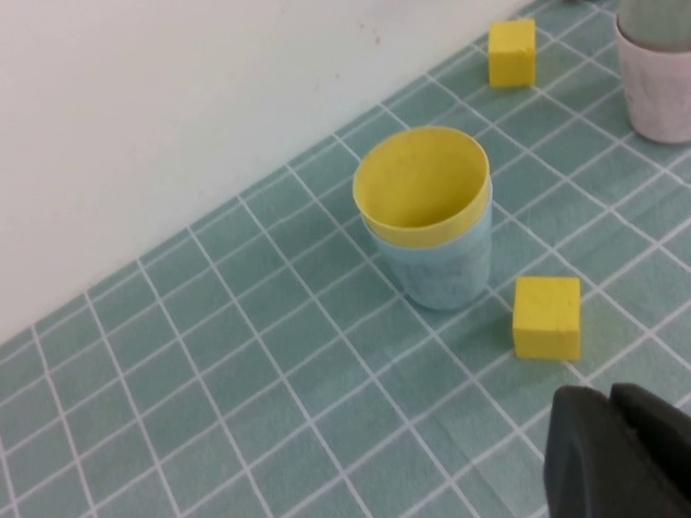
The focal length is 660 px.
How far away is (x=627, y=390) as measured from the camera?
11.1 cm

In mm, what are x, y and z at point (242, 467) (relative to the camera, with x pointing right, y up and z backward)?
(-63, -128, -406)

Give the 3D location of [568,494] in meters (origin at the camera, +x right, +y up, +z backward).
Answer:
(0.034, -0.036, -0.100)

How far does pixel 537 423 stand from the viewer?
1.219 ft

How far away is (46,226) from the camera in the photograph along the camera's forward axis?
0.486m

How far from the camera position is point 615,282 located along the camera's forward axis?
411 mm

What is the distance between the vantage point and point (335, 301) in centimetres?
46.1

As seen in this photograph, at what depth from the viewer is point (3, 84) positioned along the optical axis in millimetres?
411

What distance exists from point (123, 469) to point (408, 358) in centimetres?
19.6

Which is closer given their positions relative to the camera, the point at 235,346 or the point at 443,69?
the point at 235,346

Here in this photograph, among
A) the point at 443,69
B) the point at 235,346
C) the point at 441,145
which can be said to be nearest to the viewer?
the point at 441,145

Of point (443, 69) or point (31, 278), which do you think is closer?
point (31, 278)

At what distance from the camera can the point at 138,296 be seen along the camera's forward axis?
517 millimetres

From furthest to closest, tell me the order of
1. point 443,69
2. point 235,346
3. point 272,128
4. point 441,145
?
point 443,69 → point 272,128 → point 235,346 → point 441,145

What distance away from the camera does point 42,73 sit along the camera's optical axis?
0.419 metres

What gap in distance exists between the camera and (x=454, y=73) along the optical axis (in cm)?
57.1

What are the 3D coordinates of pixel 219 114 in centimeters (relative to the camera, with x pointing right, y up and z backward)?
(-9.5, 10.9, -50.3)

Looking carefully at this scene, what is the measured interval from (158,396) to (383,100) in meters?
0.307

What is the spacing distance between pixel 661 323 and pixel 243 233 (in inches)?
12.00

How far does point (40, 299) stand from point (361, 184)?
0.962 ft

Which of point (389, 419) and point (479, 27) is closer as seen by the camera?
point (389, 419)

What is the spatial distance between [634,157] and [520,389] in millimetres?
195

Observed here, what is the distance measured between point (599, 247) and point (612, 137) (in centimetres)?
10.0
